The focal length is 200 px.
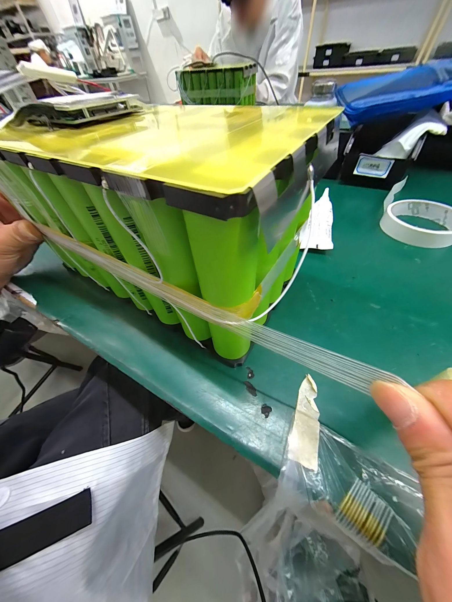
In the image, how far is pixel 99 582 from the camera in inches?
8.94

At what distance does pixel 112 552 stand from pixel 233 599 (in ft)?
1.721

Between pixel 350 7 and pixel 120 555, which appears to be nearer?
pixel 120 555

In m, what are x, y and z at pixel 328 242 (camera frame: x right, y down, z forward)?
(0.131, -0.076, 0.253)

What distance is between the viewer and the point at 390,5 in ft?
3.792

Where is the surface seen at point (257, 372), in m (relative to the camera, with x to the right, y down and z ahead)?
(0.027, 0.061, 0.169)

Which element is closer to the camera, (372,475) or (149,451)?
(372,475)

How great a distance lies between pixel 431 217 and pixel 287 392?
13.19 inches

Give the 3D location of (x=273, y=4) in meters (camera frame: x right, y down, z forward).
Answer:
(0.184, -1.147, 0.763)

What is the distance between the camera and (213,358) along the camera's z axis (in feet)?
0.588

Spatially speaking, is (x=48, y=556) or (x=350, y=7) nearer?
(x=48, y=556)

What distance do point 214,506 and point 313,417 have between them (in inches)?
27.49

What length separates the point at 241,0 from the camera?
2.424 feet

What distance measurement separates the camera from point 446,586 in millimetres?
54

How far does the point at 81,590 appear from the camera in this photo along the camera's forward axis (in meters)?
0.213

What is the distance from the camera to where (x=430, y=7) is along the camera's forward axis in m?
1.190

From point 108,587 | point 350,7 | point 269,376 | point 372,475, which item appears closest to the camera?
point 372,475

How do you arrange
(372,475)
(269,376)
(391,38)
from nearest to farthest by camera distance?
(372,475) < (269,376) < (391,38)

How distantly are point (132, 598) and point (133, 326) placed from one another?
1.227ft

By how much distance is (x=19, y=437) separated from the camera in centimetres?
28.1

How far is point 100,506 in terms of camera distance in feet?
0.766

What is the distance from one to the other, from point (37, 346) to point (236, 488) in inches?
39.86

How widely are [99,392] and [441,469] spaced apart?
35.0 cm
